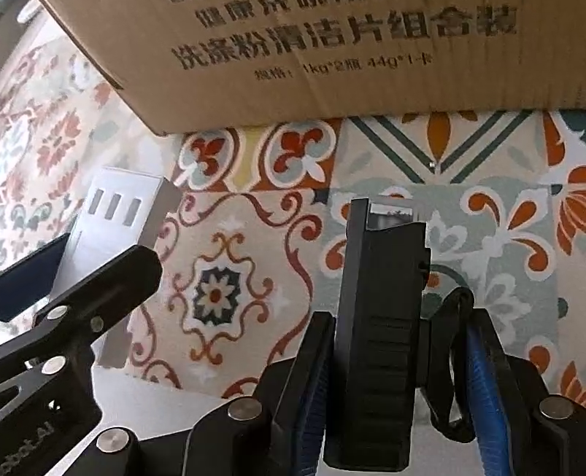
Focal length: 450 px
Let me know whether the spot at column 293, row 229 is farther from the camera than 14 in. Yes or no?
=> No.
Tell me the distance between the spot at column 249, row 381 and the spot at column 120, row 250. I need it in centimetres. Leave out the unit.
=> 7
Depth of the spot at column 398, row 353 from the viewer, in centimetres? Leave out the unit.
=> 10
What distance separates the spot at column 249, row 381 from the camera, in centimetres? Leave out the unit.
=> 17
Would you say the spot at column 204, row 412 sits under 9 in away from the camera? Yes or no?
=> Yes.
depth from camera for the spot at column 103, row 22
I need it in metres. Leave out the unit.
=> 0.16
